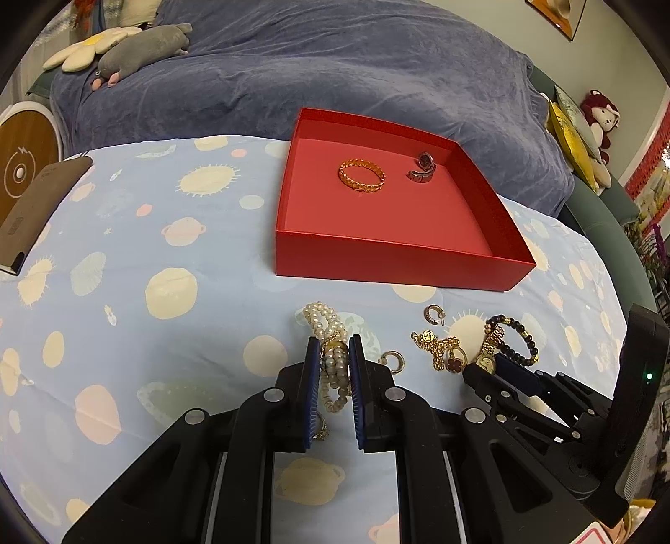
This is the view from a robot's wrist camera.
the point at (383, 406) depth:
75 mm
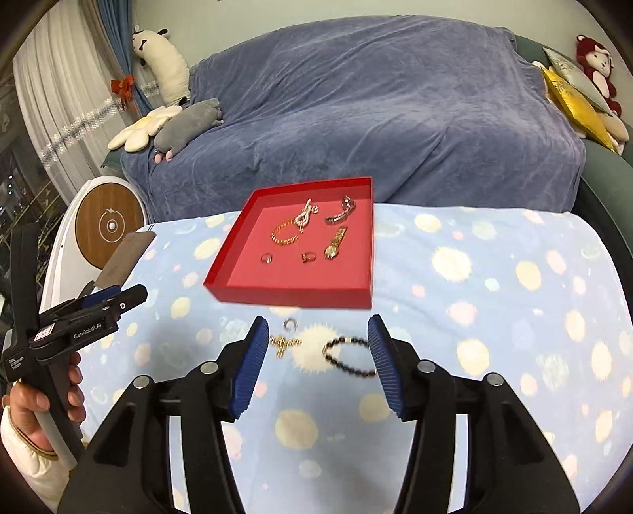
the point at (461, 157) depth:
669 mm
